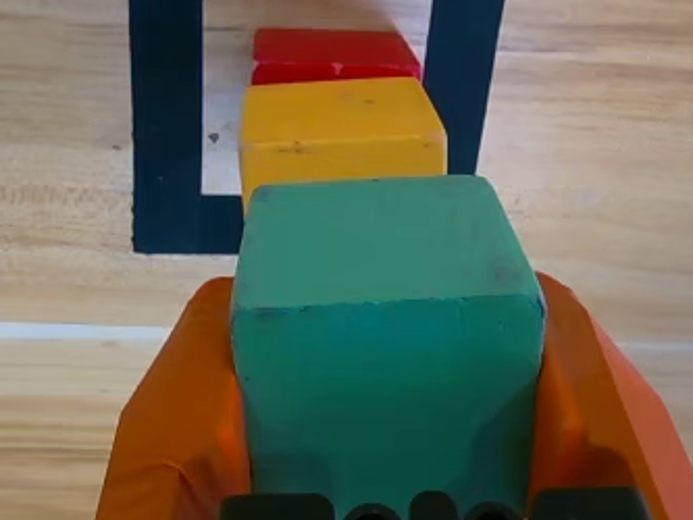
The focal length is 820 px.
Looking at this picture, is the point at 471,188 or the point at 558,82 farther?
the point at 558,82

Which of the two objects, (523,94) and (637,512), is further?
(523,94)

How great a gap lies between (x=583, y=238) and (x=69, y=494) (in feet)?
0.654

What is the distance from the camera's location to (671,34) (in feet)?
0.768

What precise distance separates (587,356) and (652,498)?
25mm

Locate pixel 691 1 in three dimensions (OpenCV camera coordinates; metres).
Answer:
(0.097, -0.073, 0.230)

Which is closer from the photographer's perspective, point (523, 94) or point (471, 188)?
point (471, 188)

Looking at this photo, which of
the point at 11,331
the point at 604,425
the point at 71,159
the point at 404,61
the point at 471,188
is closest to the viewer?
the point at 604,425

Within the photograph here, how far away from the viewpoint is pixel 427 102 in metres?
0.173

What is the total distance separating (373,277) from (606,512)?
0.144 ft

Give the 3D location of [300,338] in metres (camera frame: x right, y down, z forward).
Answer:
(-0.006, 0.010, 0.108)

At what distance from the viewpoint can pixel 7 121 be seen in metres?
0.229

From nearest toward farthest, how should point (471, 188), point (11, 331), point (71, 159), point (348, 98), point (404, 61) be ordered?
point (471, 188)
point (348, 98)
point (404, 61)
point (71, 159)
point (11, 331)

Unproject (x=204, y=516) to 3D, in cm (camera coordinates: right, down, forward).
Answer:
(-1.7, 3.0, 9.6)

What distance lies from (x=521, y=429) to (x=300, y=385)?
0.104 feet

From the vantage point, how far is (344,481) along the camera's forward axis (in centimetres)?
12.0

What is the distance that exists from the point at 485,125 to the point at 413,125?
86mm

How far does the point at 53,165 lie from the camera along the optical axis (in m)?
0.236

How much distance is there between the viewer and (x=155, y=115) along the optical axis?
0.232 metres

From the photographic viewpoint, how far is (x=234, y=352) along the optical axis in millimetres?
110

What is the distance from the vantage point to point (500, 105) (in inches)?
9.43

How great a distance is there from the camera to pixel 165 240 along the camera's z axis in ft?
0.819

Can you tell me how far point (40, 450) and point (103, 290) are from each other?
0.227ft
